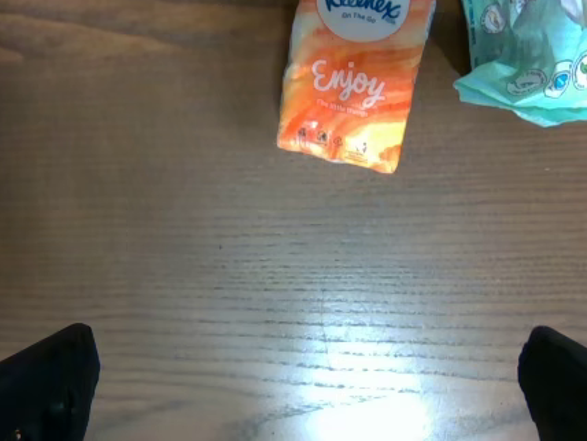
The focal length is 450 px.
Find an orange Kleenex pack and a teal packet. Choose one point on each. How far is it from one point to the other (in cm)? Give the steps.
Orange Kleenex pack: pixel (357, 72), depth ≈ 17.5 cm
Teal packet: pixel (542, 29), depth ≈ 15.8 cm
Difference in the image plane ≈ 6.5 cm
Depth difference = 17.5 − 15.8 = 1.7 cm
Total distance = √(difference in the image plane² + depth difference²) = √(6.5² + 1.7²) = 6.7 cm
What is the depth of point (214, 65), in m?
0.209
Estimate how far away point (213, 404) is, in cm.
23.7
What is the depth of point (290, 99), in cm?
18.1
